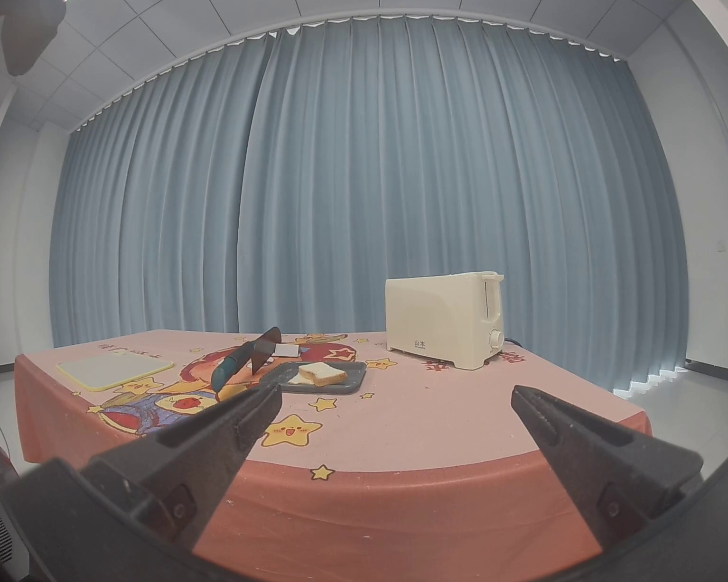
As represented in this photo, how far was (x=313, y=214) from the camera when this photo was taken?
1.26 metres

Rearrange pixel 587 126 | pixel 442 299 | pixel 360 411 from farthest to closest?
pixel 587 126 → pixel 442 299 → pixel 360 411

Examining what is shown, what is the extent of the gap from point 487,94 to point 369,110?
0.76 m

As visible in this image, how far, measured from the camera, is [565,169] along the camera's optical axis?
3.558 ft

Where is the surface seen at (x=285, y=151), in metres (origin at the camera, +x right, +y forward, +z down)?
(-0.466, 1.261, -0.784)

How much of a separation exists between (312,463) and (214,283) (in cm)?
141.3

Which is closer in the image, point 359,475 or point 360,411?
point 359,475

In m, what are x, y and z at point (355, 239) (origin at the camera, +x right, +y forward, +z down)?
(-0.045, 1.247, -0.260)

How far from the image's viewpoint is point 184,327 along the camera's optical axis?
1393 millimetres

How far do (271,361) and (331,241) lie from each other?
0.87 meters

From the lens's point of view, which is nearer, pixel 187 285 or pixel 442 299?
pixel 442 299

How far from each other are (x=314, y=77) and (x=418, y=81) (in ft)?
2.20

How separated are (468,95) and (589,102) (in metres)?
1.03

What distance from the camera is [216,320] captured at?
4.424ft

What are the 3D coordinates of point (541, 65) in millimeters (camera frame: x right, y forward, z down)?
(1249, 1050, -1642)

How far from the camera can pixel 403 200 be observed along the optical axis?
1212 mm

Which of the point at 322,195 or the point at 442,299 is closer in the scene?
the point at 442,299

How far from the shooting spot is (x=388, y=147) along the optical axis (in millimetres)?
1202

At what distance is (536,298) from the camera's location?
1138mm

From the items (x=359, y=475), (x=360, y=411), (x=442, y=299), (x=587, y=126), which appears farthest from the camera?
(x=587, y=126)

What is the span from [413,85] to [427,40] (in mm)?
500

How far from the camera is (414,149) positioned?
1.19m

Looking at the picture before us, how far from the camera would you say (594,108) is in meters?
1.01
